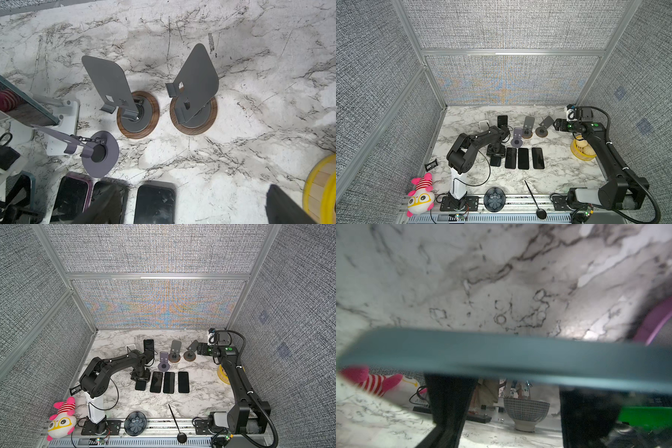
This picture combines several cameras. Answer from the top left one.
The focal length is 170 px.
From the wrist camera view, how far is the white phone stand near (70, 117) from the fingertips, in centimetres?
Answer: about 39.8 cm
